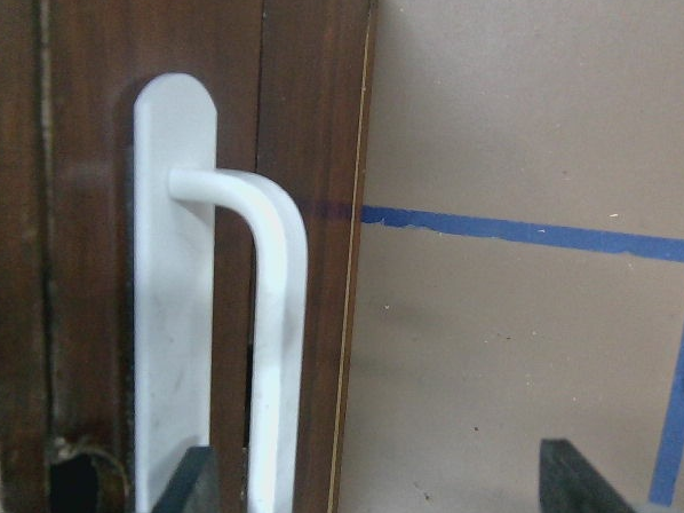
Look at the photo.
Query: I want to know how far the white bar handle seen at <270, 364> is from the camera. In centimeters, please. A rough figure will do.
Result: 12 cm
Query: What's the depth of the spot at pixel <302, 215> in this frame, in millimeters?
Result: 211 mm
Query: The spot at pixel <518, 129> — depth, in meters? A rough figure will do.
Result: 0.25 m
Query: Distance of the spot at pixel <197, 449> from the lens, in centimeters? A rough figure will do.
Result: 14 cm
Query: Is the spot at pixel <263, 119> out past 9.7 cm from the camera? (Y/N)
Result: Y
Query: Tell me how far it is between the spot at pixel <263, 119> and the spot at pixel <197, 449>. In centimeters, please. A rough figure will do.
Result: 10 cm
